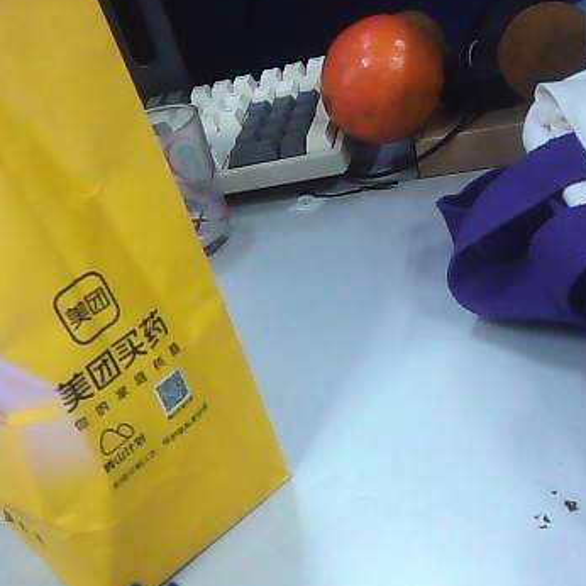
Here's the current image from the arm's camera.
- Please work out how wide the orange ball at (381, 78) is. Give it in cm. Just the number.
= 7.4
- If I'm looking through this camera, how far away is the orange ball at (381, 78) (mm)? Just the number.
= 467
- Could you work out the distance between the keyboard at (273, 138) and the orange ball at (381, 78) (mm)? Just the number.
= 100
